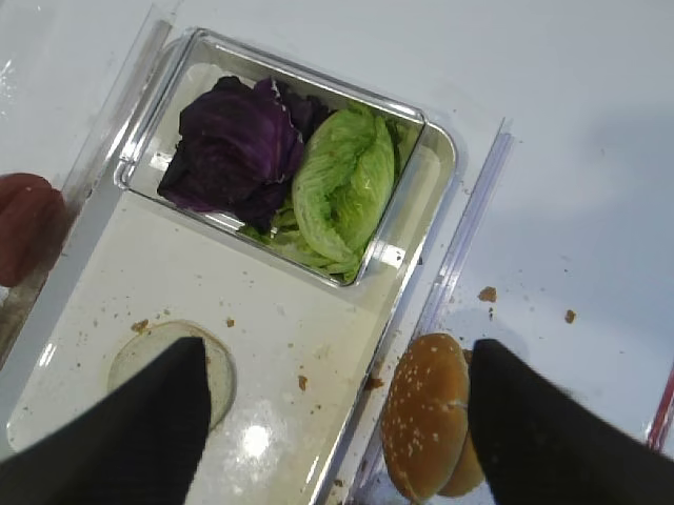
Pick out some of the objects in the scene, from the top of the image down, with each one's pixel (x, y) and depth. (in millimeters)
1. purple cabbage: [239, 150], 366 mm
2. clear plastic container: [72, 157], 440 mm
3. reddish brown food item: [33, 214], 391 mm
4. brown crumb: [489, 295], 376 mm
5. round beige disc: [152, 341], 390 mm
6. brown crumb: [373, 383], 375 mm
7. sesame burger bun: [424, 425], 275 mm

